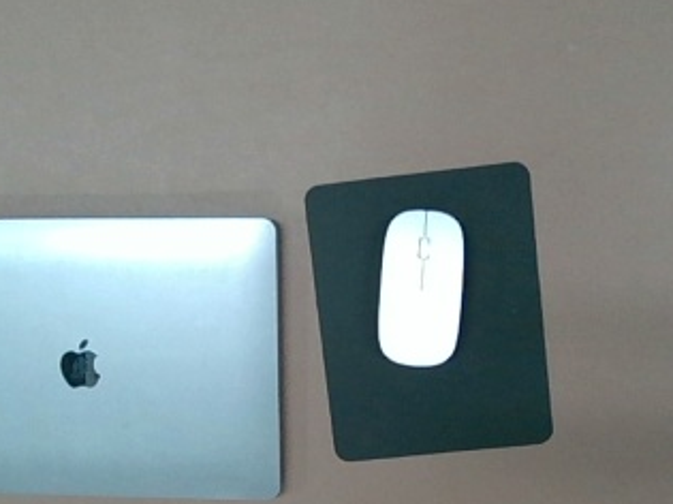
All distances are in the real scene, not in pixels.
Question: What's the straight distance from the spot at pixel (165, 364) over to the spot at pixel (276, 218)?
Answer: Just about 5.3 inches.

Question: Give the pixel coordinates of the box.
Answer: I can't spot any box.

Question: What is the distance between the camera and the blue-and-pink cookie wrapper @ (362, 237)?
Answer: I don't see a blue-and-pink cookie wrapper.

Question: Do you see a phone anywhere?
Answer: No.

